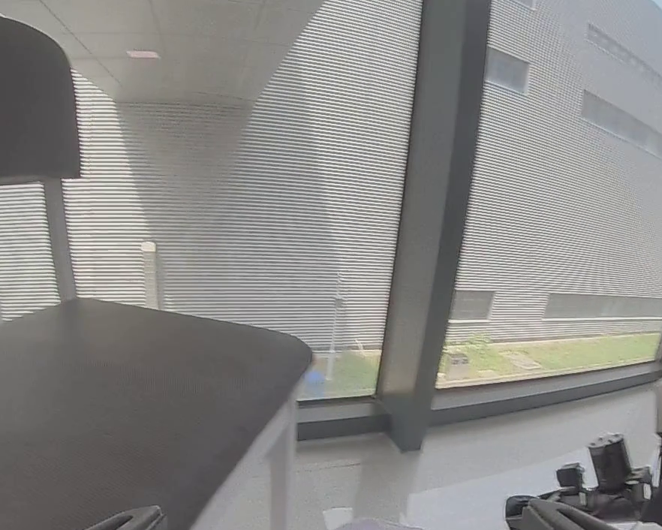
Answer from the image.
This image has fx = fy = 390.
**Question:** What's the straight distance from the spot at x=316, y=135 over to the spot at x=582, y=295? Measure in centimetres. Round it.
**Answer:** approx. 97 cm

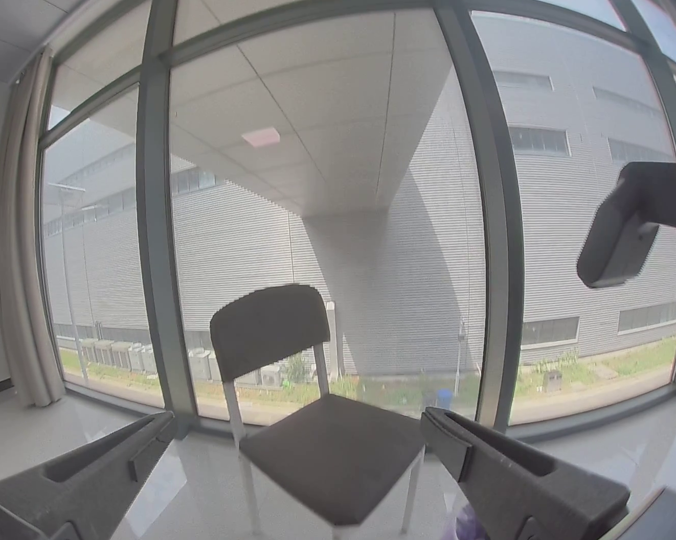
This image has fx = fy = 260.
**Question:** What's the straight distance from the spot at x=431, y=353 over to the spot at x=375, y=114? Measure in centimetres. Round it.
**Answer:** approx. 95 cm

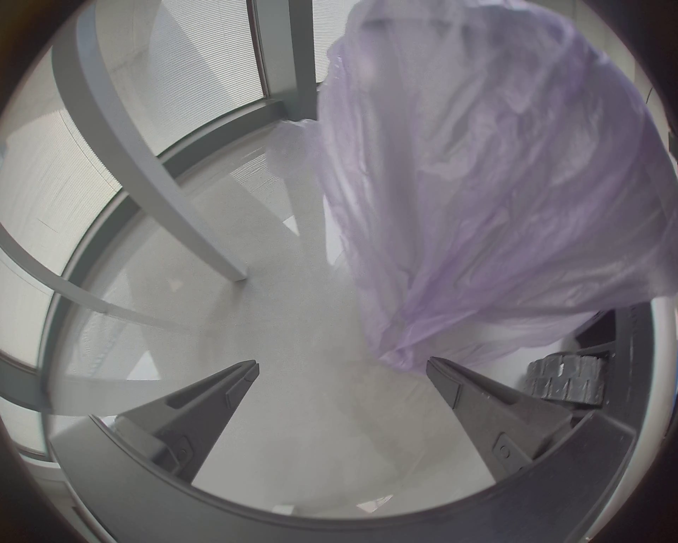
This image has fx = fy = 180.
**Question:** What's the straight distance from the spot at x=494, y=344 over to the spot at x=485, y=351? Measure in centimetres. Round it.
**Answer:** approx. 2 cm

